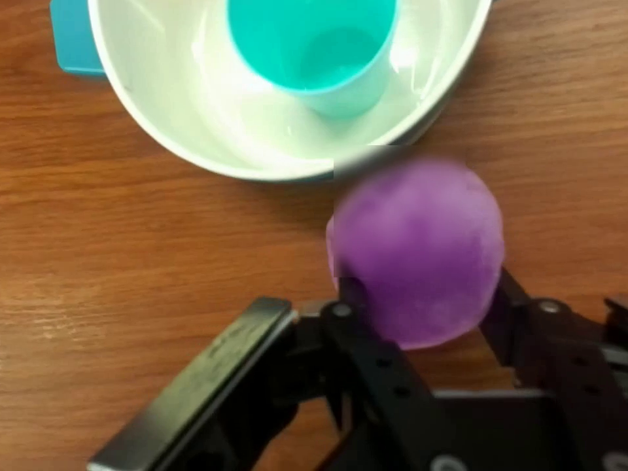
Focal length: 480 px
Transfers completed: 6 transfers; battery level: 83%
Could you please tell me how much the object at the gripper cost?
Sorry, I can't tell its price.

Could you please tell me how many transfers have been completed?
6 transfers have been completed.

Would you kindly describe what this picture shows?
A black gripper is at a rounded purple object, near a pale bowl-like container with a teal cup inside it.

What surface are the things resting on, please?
They are on a brown surface with a wood grain.

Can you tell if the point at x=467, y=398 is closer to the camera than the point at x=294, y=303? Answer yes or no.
Yes

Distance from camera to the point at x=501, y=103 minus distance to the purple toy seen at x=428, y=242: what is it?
42 millimeters

